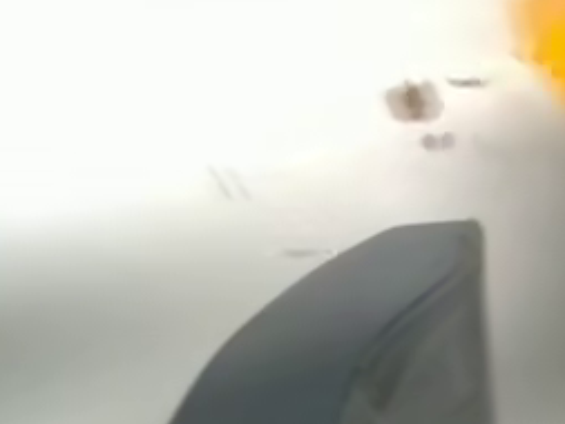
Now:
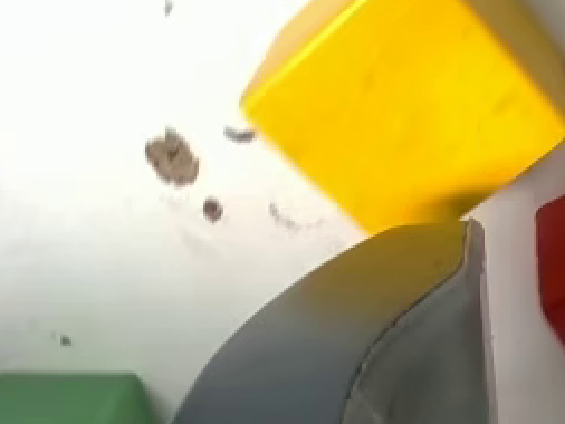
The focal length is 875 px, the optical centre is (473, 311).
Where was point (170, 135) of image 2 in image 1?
[408, 85]
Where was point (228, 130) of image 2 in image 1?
[452, 81]
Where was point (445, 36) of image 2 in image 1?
out of view
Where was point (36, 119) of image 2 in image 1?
[312, 72]
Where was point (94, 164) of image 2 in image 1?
[350, 107]
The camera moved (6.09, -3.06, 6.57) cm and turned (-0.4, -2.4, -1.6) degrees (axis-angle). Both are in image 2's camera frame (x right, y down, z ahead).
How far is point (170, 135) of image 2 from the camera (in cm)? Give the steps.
Match in image 1: (408, 85)
Lens distortion: small
Corrected for the turn = (408, 85) rotated by (0.4, 2.4, 1.6) degrees = (451, 78)
Parallax in x = 451 - 170 = 281 px
Pixels from centre = 451 - 473 = -22 px
Depth = (focal length × move right - pixels from centre × move ahead) / parallax = (875 × 6.09 - (-22) × 6.57) / 281 = (5328.75 - (-144.54)) / 281 = 5473.29 / 281 = 19.5 cm
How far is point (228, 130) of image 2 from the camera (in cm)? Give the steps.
Match in image 1: (452, 81)
Lens distortion: small
Corrected for the turn = (452, 81) rotated by (0.4, 2.4, 1.6) degrees = (495, 74)
Parallax in x = 495 - 228 = 267 px
Pixels from centre = 495 - 473 = 22 px
Depth = (focal length × move right - pixels from centre × move ahead) / parallax = (875 × 6.09 - 22 × 6.57) / 267 = (5328.75 - 144.54) / 267 = 5184.21 / 267 = 19.4 cm
